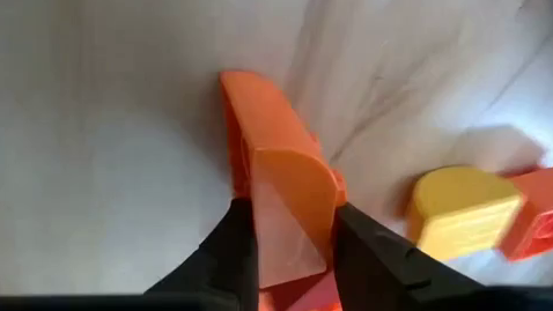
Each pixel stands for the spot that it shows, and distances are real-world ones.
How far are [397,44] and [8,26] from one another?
0.307 ft

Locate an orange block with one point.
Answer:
(278, 175)

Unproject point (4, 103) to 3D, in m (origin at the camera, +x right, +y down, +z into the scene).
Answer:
(-0.062, -0.012, 0.082)

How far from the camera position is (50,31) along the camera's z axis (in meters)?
0.077

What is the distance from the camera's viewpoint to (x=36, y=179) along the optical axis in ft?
0.314

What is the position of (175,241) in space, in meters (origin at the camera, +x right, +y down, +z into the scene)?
(-0.034, 0.029, 0.125)

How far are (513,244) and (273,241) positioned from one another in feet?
0.397

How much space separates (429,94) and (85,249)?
0.119 m

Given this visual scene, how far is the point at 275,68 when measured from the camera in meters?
0.098

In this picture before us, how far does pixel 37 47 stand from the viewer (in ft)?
0.255

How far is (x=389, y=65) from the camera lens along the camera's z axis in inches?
4.28

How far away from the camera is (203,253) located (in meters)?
0.073

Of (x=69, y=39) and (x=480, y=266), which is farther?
(x=480, y=266)

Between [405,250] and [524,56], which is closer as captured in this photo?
[405,250]

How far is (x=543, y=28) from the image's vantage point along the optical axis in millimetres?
118

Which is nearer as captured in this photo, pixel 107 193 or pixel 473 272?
pixel 107 193

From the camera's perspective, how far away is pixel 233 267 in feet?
0.224
